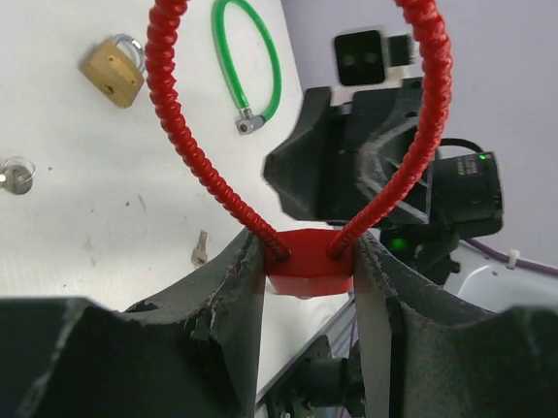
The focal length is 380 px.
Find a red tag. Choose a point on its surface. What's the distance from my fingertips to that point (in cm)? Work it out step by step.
Where the fingertips would meet: pixel (311, 235), depth ≈ 14.9 cm
Red tag: pixel (309, 274), depth ≈ 13.1 cm
Ahead = object depth - fingertip depth = 13.1 - 14.9 = -1.8 cm
Right of the fingertips ≈ -0.1 cm
Down from the fingertips ≈ 1.2 cm
Distance = √(ahead² + right² + down²) = √((-1.8)² + (-0.1)² + 1.2²) = 2.2 cm
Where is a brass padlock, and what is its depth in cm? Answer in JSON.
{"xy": [111, 69], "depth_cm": 32.8}
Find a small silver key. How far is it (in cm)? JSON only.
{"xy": [199, 255], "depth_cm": 39.7}
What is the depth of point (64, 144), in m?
0.290
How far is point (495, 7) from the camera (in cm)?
70.1
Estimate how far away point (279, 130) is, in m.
0.655
